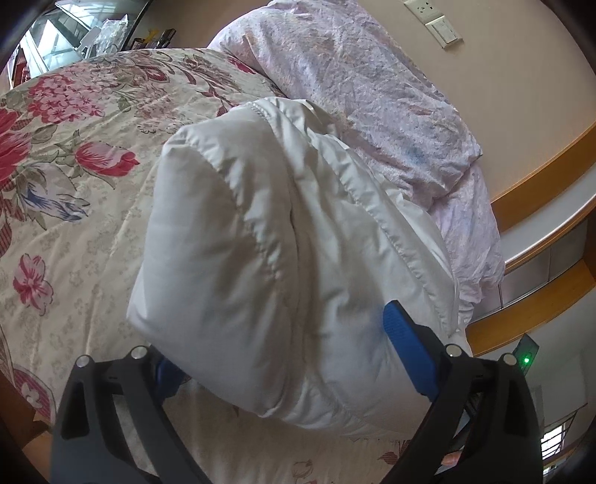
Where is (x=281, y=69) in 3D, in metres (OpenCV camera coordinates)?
(-0.030, -0.341, 0.352)

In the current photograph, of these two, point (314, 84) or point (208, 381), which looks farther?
point (314, 84)

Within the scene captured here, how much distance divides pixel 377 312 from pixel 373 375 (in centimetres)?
3.6

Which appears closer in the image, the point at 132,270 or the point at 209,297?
the point at 209,297

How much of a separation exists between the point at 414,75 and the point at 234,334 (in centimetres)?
61.2

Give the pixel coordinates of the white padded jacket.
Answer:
(283, 261)

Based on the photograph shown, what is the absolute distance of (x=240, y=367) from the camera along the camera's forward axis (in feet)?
0.246

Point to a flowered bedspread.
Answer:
[75,179]

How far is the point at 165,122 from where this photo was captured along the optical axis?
154mm

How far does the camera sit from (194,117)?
185 mm

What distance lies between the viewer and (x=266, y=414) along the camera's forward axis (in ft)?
0.275

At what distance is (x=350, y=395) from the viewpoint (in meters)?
0.098

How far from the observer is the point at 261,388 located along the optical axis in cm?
7.9

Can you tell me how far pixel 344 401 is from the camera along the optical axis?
0.097 metres

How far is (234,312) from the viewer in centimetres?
7.6

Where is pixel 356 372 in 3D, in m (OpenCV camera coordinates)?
(0.031, 0.068, 0.102)

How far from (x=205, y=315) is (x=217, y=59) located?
42.2 centimetres

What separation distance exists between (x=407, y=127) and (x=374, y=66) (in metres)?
0.159

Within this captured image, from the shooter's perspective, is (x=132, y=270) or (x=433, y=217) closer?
(x=132, y=270)
